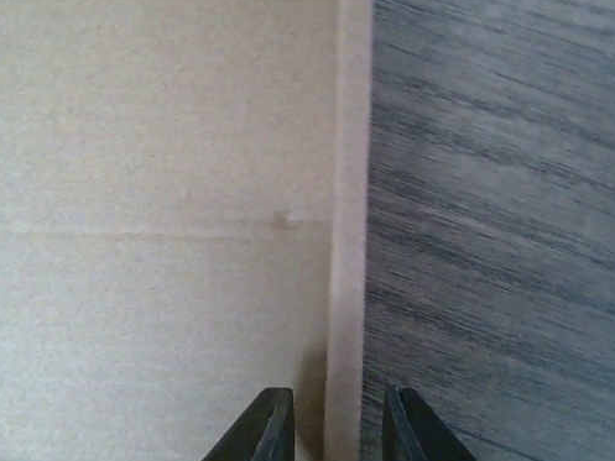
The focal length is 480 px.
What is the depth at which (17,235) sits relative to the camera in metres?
0.111

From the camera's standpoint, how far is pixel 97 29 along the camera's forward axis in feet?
0.369

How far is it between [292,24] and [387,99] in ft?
0.090

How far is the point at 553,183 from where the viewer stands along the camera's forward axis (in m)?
0.102

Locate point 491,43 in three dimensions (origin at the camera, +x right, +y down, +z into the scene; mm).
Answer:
(40, -41, 104)

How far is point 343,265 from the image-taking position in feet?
0.343

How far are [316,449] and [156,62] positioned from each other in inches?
3.65

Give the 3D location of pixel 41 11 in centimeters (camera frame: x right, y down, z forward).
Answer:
(-6.1, -5.0, 11.4)

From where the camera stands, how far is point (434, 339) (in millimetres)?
103

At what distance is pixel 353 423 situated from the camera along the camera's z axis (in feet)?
0.333

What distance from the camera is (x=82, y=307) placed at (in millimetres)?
109

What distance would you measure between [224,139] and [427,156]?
0.045 m

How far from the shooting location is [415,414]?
78 mm

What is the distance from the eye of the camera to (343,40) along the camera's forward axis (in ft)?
0.352

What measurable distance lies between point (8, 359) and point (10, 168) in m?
0.043

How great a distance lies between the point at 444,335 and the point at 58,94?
0.335 feet

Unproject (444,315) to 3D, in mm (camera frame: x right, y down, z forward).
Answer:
(30, 18, 103)

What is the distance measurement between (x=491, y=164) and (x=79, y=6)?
100 mm
